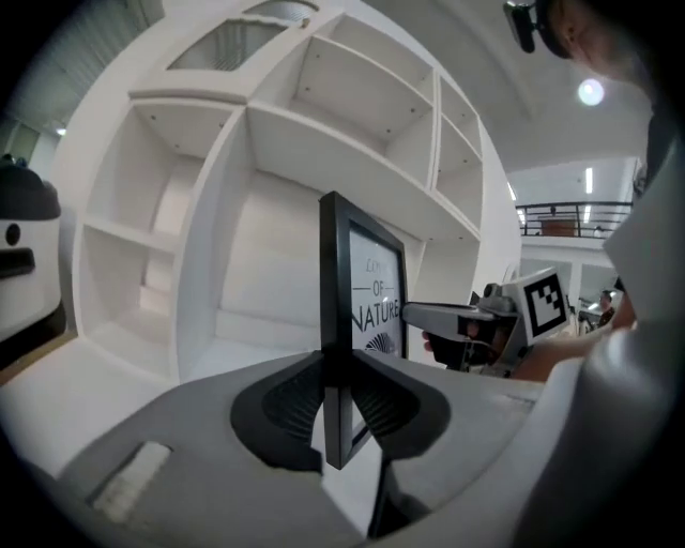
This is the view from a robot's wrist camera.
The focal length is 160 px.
### Is the separation between the point at column 236, row 145 and the camera under 10 centimetres?
No

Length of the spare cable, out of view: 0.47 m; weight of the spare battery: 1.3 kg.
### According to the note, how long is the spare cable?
The spare cable is 0.47 m long.

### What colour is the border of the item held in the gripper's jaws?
It is black.

### quick q: the white shelves at pixel column 321, row 138 under 50 centimetres from the cam?
Yes

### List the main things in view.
Picture frame, gripper jaws, shelving unit, second gripper with a square marker, part of a person, railing

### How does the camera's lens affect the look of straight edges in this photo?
The wide fisheye-style lens makes many straight edges look curved.

